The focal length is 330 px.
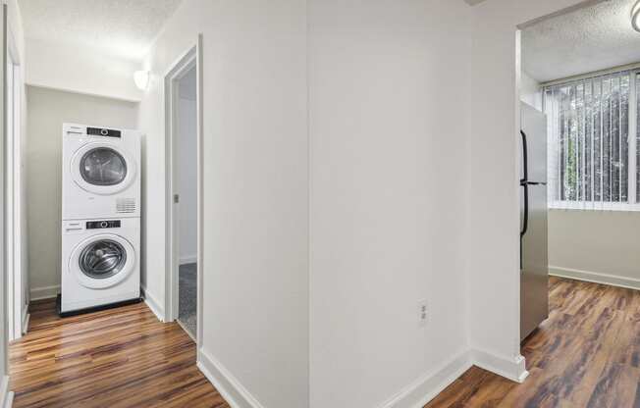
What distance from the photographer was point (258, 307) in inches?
62.3

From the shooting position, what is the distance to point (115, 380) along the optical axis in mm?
2027

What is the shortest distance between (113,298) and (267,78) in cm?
291

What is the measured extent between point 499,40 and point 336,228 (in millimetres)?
1662

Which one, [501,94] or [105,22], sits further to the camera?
[105,22]

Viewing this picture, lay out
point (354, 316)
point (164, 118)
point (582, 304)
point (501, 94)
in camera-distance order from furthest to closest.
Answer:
point (582, 304) > point (164, 118) > point (501, 94) > point (354, 316)

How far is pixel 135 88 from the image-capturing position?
368 centimetres

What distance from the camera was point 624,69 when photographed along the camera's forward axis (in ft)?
12.5

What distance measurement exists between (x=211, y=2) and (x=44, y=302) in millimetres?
3366

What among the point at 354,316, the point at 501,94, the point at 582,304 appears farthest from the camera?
the point at 582,304

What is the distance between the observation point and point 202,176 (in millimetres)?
2119

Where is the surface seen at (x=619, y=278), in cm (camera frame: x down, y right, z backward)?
(86, 349, -388)

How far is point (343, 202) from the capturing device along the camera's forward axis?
140 centimetres

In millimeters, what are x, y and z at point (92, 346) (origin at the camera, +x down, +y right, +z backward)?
(1053, -1675, -2457)

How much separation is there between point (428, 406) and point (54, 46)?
174 inches

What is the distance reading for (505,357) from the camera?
204cm

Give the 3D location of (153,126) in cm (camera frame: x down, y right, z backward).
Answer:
(-74, -158, -316)

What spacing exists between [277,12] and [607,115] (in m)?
4.32

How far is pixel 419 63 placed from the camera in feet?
5.80

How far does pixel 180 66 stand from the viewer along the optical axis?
2533 millimetres

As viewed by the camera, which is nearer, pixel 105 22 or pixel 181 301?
pixel 105 22

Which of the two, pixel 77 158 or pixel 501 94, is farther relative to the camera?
pixel 77 158

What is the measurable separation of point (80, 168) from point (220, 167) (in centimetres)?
202
